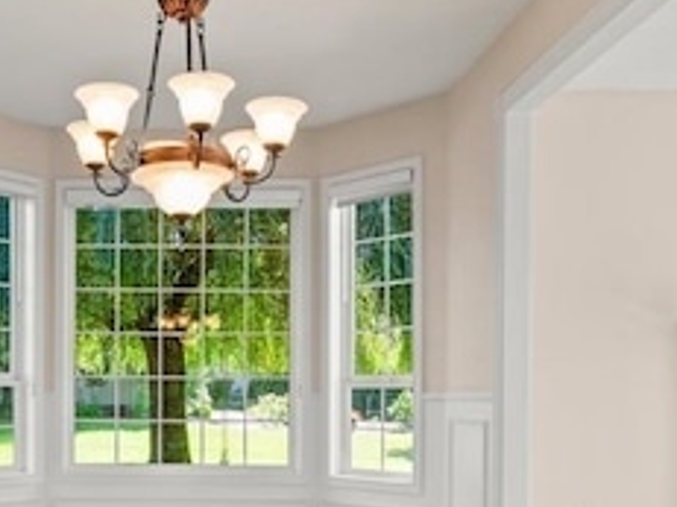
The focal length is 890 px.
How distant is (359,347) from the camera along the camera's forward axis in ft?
18.8

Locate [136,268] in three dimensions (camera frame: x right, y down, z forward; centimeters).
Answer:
(-133, 10, 576)

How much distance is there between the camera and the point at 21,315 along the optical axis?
543 cm

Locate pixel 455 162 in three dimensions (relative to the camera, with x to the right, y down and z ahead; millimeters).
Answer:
(610, -469, 5257)

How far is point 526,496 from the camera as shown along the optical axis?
4314 millimetres

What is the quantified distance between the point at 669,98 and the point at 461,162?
4.43 ft

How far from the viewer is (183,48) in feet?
15.1

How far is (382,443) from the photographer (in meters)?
5.49

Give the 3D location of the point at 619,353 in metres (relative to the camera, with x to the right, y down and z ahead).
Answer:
(1.57, 0.60, 5.41)

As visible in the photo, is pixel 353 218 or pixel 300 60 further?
pixel 353 218

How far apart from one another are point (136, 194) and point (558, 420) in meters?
2.93

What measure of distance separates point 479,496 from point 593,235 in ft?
5.73

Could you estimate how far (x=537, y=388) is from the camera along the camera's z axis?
5.31 m

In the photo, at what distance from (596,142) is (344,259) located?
158 centimetres

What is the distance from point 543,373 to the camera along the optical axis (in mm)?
5327

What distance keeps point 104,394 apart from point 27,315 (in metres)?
0.71

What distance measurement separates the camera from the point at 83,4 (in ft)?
13.0

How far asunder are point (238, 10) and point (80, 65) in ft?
3.38

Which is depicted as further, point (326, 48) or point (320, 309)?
point (320, 309)

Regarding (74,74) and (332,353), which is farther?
(332,353)

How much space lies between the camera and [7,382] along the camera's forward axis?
5245 mm
